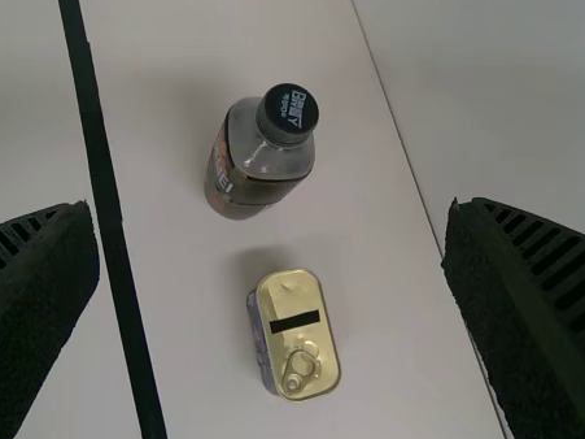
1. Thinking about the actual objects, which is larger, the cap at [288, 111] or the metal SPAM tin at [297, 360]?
metal SPAM tin
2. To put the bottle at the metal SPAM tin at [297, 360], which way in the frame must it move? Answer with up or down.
down
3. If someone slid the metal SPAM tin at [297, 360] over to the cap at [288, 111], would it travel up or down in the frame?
up
